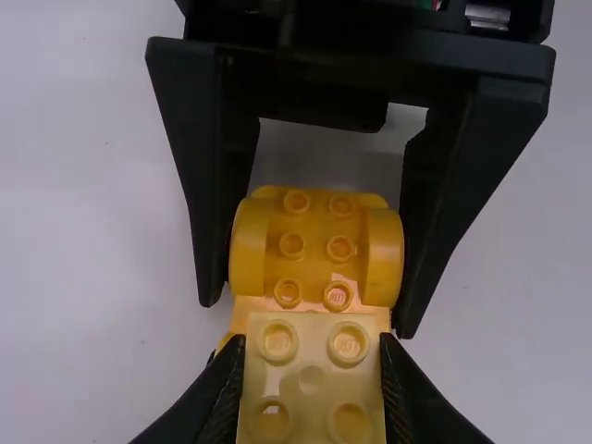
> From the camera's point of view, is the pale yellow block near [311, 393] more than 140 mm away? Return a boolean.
false
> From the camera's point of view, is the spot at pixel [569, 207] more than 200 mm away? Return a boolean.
false
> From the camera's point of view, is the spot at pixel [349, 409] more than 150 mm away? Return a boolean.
false
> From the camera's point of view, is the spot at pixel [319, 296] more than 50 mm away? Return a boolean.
true
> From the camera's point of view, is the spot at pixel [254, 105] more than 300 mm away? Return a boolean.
false
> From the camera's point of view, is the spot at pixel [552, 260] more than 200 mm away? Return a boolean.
false
